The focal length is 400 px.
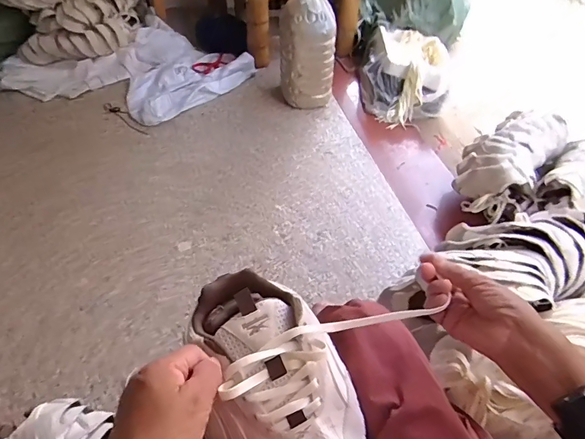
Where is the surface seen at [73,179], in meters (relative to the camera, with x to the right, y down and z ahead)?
(-0.649, -0.119, 1.170)

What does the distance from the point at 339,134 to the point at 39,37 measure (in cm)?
120.2

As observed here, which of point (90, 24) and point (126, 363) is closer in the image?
point (126, 363)

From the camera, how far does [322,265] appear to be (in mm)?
1028

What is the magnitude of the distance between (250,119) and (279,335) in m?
1.196

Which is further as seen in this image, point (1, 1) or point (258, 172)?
point (1, 1)

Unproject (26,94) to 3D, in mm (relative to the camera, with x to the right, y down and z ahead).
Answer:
(-967, -454, 1438)

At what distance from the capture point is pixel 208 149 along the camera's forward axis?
129.5 cm

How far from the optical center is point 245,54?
5.335 ft

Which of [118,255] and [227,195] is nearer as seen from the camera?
[118,255]

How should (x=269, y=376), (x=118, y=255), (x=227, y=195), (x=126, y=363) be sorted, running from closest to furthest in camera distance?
1. (x=269, y=376)
2. (x=126, y=363)
3. (x=118, y=255)
4. (x=227, y=195)

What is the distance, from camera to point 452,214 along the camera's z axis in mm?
1206

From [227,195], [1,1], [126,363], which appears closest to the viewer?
[126,363]

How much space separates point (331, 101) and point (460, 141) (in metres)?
0.524

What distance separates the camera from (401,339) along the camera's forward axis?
1.436 feet

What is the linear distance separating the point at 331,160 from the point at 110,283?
74.8 cm

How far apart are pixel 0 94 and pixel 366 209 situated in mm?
1362

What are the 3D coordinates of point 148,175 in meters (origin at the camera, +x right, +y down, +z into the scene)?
(-0.436, -0.135, 1.196)

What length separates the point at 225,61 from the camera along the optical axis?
5.373 ft

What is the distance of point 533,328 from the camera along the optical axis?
1.197ft

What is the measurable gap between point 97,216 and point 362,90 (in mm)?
1080

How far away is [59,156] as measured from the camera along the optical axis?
4.096 feet

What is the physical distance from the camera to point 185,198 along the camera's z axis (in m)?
1.148
